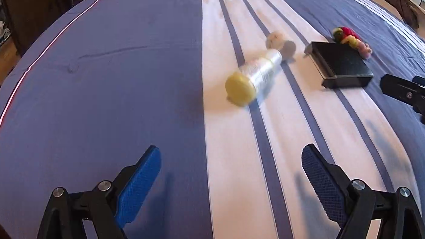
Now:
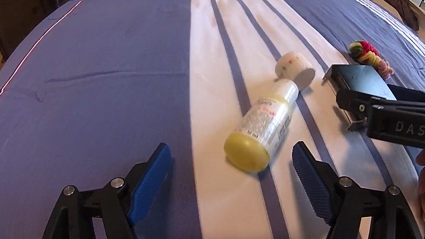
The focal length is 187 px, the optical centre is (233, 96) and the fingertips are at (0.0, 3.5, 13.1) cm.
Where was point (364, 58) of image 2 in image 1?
[345, 40]
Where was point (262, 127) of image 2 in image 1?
[251, 71]
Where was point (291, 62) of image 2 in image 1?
[276, 37]
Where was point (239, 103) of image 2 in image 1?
[238, 64]
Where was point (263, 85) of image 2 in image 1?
[256, 53]
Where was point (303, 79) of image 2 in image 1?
[285, 49]
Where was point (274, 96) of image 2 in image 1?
[262, 56]
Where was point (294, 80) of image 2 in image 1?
[279, 50]
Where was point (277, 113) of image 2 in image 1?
[263, 65]
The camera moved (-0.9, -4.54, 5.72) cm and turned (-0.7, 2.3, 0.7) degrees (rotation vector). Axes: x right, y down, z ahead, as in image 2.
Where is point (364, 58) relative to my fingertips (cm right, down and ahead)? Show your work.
In image 1: (345, 40)
Lens distortion: too large to triangulate
Depth by eye ≈ 21.3 cm
Right of the camera ≈ 18.5 cm
Down from the camera ≈ -5.4 cm
Offset = (right, down, depth) - fingertips = (18.5, -5.4, 21.3) - (0.0, 3.5, 13.1) = (18.5, -8.9, 8.2) cm
Between the fingers? no
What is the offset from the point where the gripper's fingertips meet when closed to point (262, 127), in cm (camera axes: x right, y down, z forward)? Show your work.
In image 1: (251, 71)
Lens distortion: small
Corrected for the turn = (251, 71) rotated by (0.7, -2.3, -0.7) degrees = (243, 69)
Disparity in y = 69 - 127 = -58 px
Pixels from centre = 69 - 96 = -27 px
Depth = (focal length * move down - pixels from centre * move ahead) / disparity = (187 * (-4.54) - (-27) * 5.72) / (-58) = (-848.98 - (-154.44)) / (-58) = -694.54 / (-58) = 12.0 cm
Right of the camera = (x - centre x) * depth / focal length = (262 - 233) * 12.0 / 187 = 1.9 cm
Down from the camera = (y - centre y) * depth / focal length = (127 - 96) * 12.0 / 187 = 2.0 cm
Offset = (right, down, depth) - fingertips = (1.9, 2.0, 12.0) - (0.0, 3.5, 13.1) = (1.9, -1.5, -1.1) cm
Between the fingers? maybe
